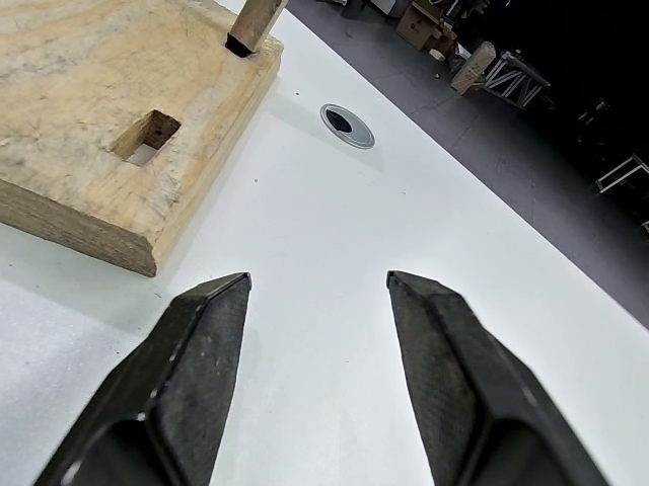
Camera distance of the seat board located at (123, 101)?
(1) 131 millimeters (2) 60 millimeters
(1)
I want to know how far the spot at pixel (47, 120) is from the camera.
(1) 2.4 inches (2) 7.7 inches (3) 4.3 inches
(3)
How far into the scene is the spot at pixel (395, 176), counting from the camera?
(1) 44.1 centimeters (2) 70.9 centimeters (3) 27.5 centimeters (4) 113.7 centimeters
(3)
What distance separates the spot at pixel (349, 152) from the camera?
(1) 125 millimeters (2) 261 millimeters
(2)
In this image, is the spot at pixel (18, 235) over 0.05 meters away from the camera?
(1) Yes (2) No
(1)
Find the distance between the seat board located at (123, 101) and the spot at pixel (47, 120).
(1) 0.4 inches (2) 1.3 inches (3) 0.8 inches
(2)
